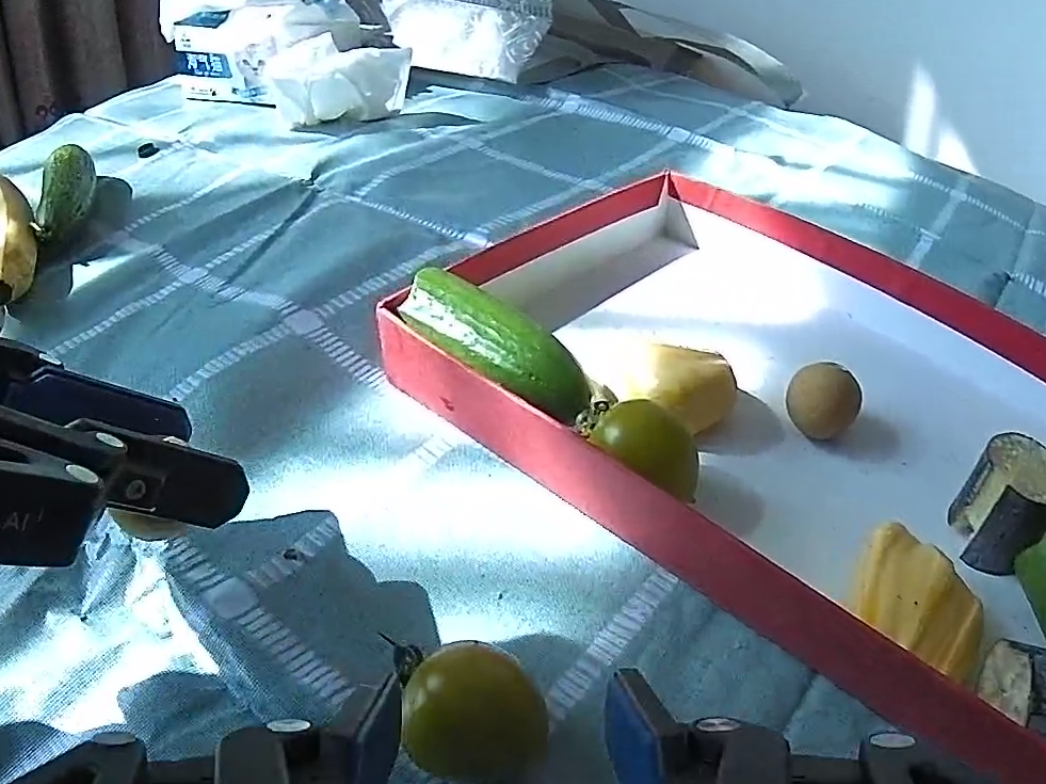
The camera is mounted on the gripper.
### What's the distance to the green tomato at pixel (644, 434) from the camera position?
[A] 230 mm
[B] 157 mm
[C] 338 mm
A

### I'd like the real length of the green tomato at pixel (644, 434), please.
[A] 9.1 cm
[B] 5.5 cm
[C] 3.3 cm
C

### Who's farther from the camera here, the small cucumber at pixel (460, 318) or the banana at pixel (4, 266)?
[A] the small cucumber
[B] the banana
B

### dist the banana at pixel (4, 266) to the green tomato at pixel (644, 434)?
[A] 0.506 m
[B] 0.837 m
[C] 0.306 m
C

